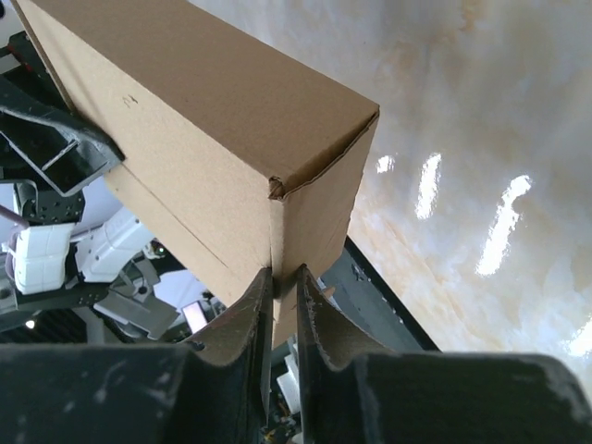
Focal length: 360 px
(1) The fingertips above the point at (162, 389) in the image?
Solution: Yes.
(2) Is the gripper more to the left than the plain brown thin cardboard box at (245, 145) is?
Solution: No
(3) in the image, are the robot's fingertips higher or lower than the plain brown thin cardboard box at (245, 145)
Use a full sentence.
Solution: The robot's fingertips are lower in the image.
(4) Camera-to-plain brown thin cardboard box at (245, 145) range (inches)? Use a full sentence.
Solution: Looking through the camera, the plain brown thin cardboard box at (245, 145) is about 4.3 inches away.
